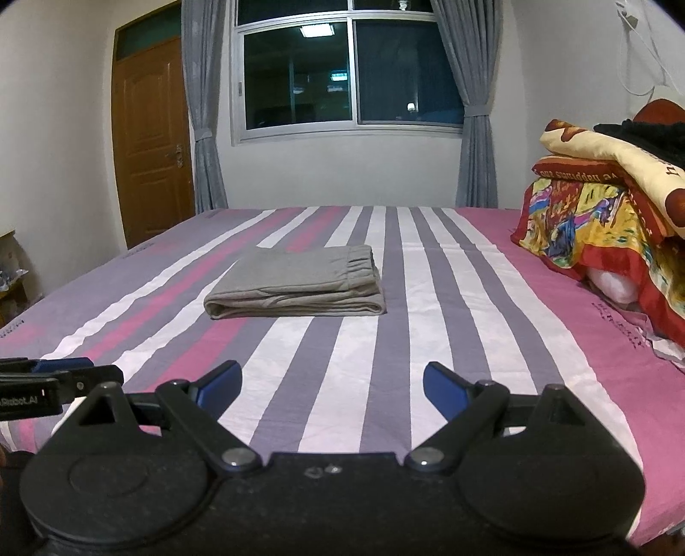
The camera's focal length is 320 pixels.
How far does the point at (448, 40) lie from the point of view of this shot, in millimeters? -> 1501 millimeters
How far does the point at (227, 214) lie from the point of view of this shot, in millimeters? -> 1397 millimeters
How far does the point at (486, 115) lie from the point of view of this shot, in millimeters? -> 1692 millimeters
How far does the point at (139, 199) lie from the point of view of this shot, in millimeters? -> 2189 millimeters
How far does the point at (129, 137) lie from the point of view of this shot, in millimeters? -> 1979 millimeters
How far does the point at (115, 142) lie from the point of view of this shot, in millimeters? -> 1993 millimeters
